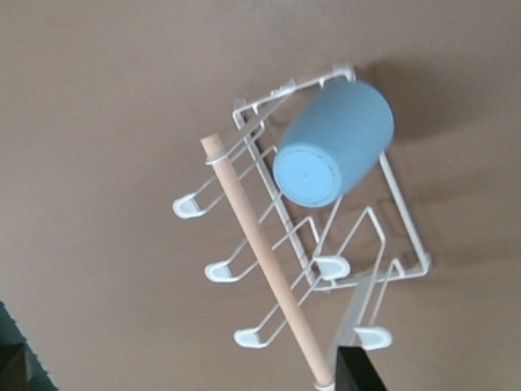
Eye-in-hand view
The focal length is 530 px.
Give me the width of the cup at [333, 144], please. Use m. about 0.069 m
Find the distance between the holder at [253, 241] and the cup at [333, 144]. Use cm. about 9.7 cm
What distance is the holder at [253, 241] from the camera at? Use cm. about 40.5 cm
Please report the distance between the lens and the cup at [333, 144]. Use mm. about 370 mm
